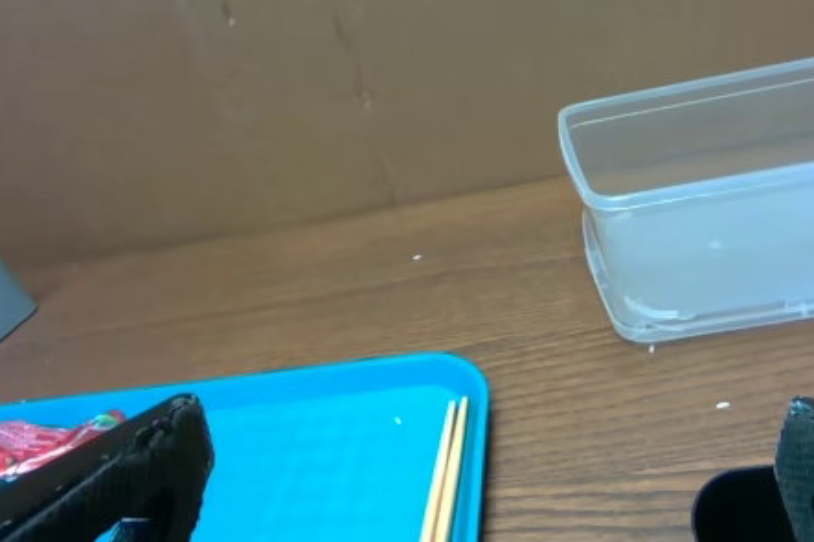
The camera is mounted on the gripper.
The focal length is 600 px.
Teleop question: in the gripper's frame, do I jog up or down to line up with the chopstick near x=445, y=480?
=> Down.
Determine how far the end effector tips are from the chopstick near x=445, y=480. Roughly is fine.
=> 0.23 m.
